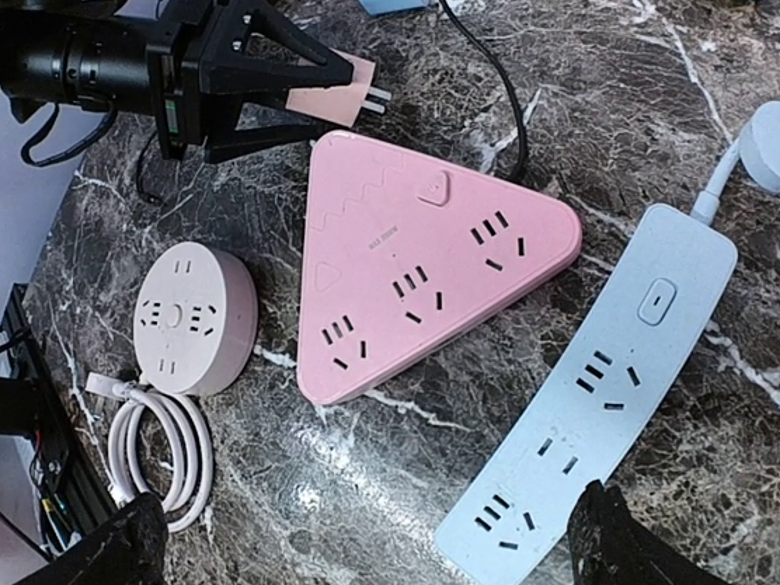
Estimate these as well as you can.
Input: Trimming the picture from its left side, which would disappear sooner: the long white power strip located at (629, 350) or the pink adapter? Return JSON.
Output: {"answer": "the pink adapter"}
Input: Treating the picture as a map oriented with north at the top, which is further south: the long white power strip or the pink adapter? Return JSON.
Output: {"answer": "the long white power strip"}
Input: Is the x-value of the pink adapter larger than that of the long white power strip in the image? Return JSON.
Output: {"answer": "no"}
